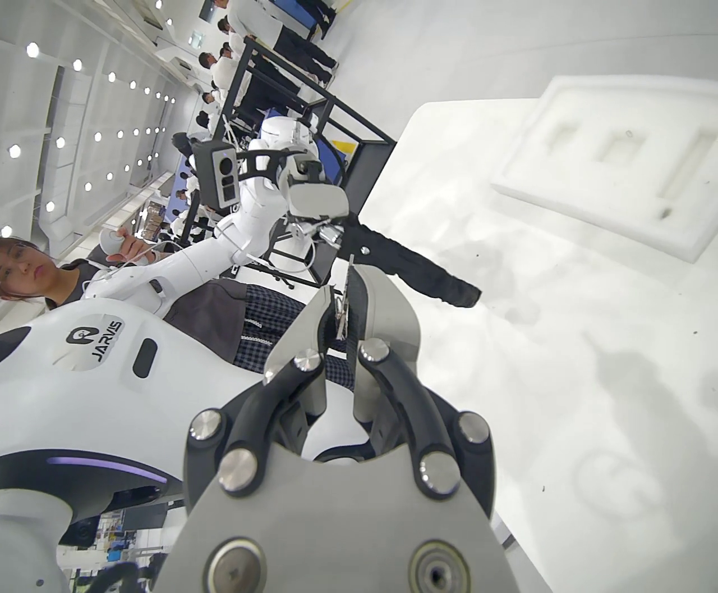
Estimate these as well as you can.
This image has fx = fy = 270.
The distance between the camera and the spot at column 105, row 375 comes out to 30.9 cm.
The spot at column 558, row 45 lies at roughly 104.9 cm from the camera.
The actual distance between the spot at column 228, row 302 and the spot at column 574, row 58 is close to 170.8 cm.
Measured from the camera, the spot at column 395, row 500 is 5.5 cm away.
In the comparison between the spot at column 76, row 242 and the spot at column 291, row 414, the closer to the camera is the spot at column 291, row 414.
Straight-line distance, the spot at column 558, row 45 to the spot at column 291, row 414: 173.6 cm.
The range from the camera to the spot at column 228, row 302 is 101.4 cm.
